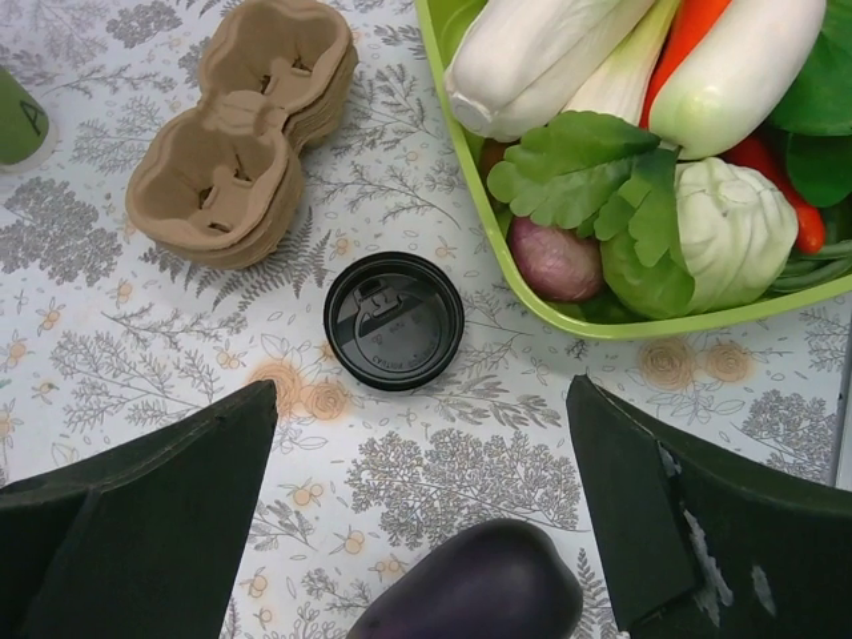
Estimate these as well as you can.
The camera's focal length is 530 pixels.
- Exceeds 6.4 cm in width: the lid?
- Yes.
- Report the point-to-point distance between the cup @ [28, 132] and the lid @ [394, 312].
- 35.8 cm.
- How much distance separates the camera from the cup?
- 43.6 cm.
